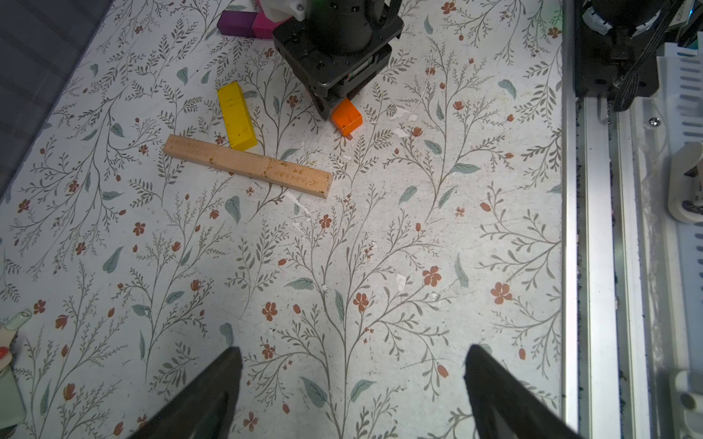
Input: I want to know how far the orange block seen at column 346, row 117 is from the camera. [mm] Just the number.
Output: 283
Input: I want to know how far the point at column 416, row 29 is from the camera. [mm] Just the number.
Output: 322
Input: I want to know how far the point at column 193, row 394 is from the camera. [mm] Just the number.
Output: 70
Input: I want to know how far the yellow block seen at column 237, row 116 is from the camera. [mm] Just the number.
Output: 307
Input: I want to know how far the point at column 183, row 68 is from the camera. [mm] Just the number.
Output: 362
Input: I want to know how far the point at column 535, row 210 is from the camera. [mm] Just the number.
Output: 244
